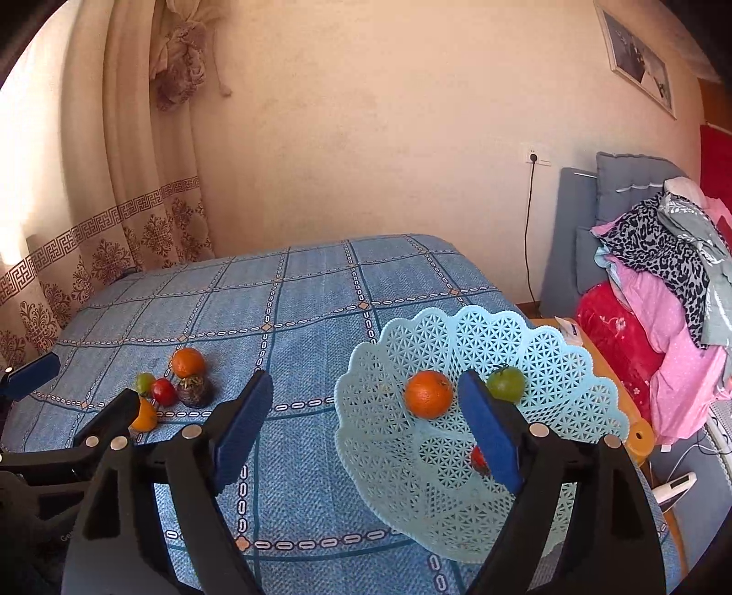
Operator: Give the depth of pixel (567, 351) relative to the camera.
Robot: From the viewpoint of this photo, pixel (567, 351) is 19.8 cm away.
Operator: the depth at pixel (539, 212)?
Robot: The image puts pixel (539, 212) at a depth of 118.6 cm.
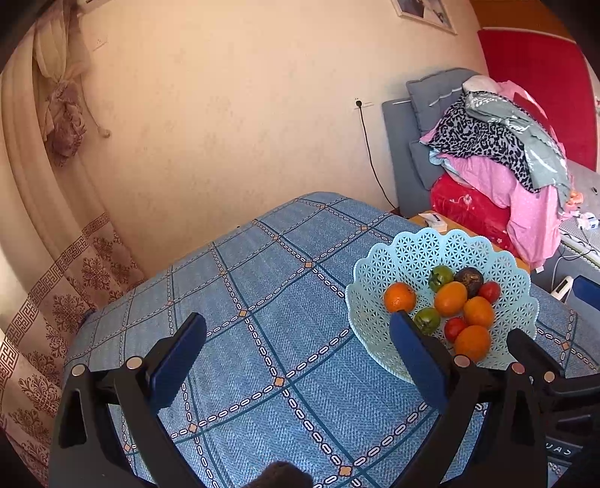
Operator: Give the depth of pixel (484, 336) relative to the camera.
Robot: From the viewpoint of this photo, pixel (484, 336) is 14.6 cm away.
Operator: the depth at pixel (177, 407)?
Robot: The image puts pixel (177, 407) at a depth of 21.6 cm.
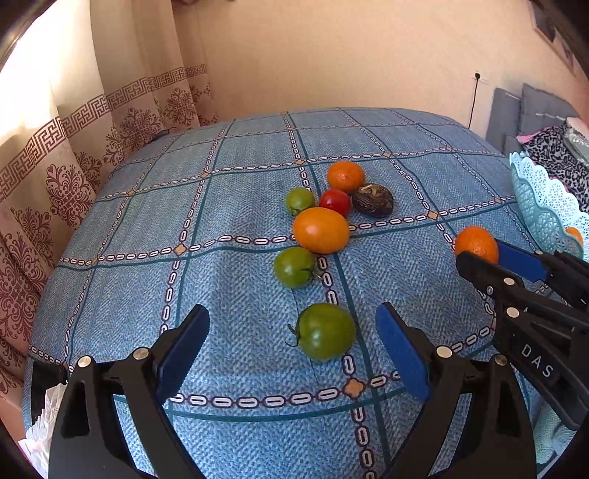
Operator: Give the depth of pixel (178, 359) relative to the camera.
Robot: From the viewpoint of this photo, pixel (178, 359) is 7.3 cm away.
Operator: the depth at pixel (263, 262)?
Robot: The image puts pixel (263, 262) at a depth of 18.1 cm.
